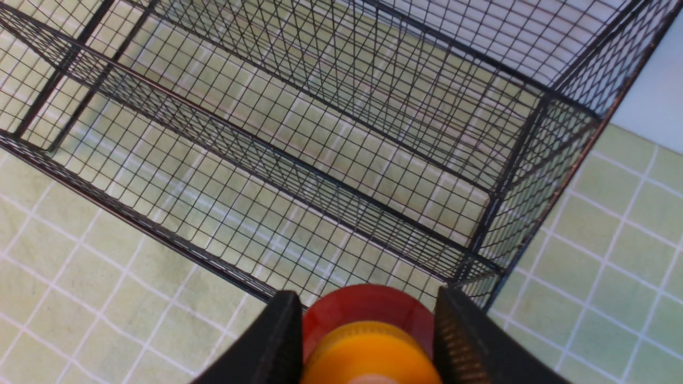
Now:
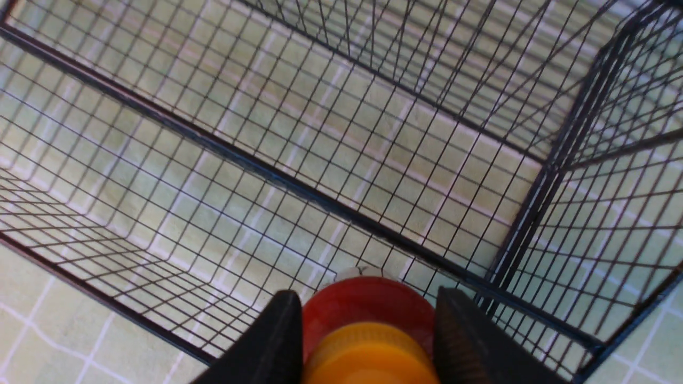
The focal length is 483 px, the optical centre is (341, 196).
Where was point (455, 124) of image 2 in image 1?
[426, 163]
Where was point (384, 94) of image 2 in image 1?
[376, 142]
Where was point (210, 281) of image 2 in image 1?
[251, 272]
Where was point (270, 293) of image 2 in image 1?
[294, 282]
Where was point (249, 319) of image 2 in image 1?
hidden
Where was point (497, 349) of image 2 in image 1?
on the gripper
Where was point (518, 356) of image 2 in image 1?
on the gripper
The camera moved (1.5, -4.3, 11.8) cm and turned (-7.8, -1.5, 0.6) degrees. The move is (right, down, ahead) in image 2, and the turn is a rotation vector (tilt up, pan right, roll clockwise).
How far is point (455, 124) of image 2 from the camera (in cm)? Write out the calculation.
In image 1: (426, 163)
Lens distortion: small
Corrected for the turn = (426, 163) rotated by (7.8, 1.5, -0.6) degrees = (440, 95)
Disparity in y = 95 - 124 = -29 px
Pixels from centre = 95 - 196 = -101 px
Depth = (focal length * move down - pixels from centre * move ahead) / disparity = (483 * (-4.3) - (-101) * 11.8) / (-29) = (-2076.9 - (-1191.8)) / (-29) = -885.1 / (-29) = 30.5 cm
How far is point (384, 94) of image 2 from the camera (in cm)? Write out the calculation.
In image 1: (376, 142)
Lens distortion: small
Corrected for the turn = (376, 142) rotated by (7.8, 1.5, -0.6) degrees = (389, 73)
Disparity in y = 73 - 94 = -21 px
Pixels from centre = 73 - 196 = -123 px
Depth = (focal length * move down - pixels from centre * move ahead) / disparity = (483 * (-4.3) - (-123) * 11.8) / (-21) = (-2076.9 - (-1451.4)) / (-21) = -625.5 / (-21) = 29.8 cm
